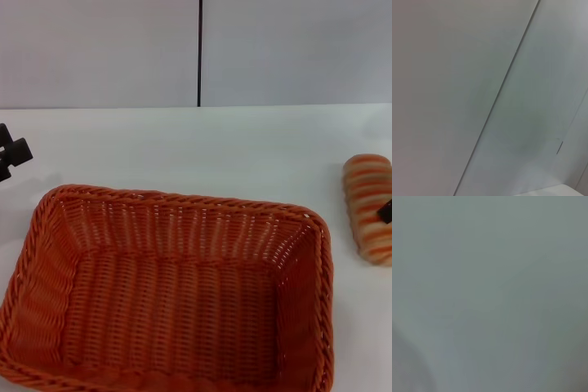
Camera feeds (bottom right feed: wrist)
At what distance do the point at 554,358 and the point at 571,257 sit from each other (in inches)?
1.59

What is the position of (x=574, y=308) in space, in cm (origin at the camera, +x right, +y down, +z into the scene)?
(3.3, 0.6, 22.2)

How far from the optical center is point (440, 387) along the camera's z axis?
9.00 inches

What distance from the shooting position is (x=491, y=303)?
0.756 ft

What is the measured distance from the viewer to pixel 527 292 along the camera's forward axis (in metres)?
0.228

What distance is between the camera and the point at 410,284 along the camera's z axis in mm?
241

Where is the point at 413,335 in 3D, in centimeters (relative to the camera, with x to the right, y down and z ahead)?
(-3.1, 1.7, 23.6)

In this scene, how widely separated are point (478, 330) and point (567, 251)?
47mm

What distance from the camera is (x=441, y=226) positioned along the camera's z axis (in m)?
0.243

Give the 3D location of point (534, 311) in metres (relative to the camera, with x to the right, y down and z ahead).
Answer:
(0.017, 0.007, 0.225)

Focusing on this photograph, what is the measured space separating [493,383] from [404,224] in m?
0.079

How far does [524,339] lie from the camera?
0.224m

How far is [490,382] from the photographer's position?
22.4 centimetres

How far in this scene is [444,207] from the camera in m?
0.245

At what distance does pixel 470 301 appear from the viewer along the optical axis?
0.233 meters
